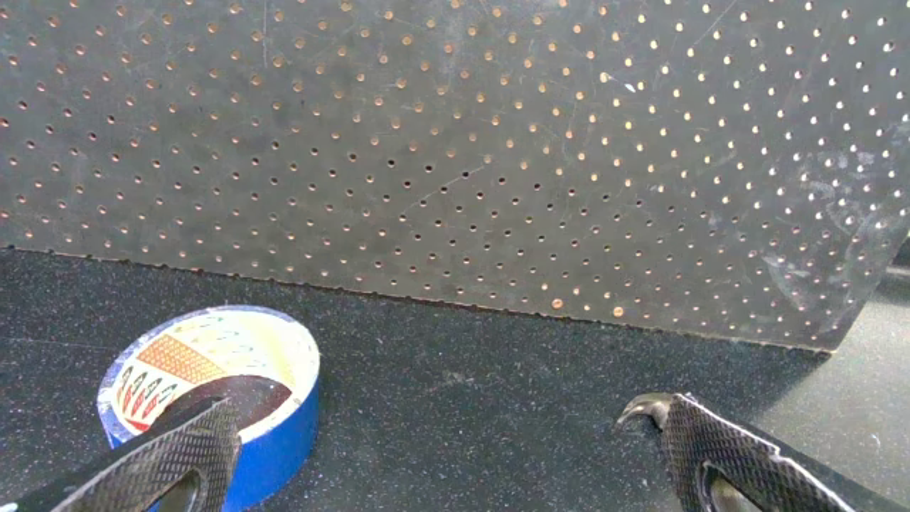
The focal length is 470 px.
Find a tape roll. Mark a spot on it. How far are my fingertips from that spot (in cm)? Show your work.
Where the fingertips would meet: pixel (454, 403), depth ≈ 9.9 cm
Tape roll: pixel (238, 350), depth ≈ 25.6 cm
Ahead = object depth - fingertip depth = 25.6 - 9.9 = 15.7 cm
Right of the fingertips ≈ -11.8 cm
Down from the fingertips ≈ 1.9 cm
Total distance = √(ahead² + right² + down²) = √(15.7² + (-11.8)² + 1.9²) = 19.7 cm
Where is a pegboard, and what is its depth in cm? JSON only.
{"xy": [612, 161], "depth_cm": 32.5}
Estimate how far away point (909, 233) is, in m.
0.358
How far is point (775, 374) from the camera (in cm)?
35.8
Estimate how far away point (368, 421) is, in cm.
26.0
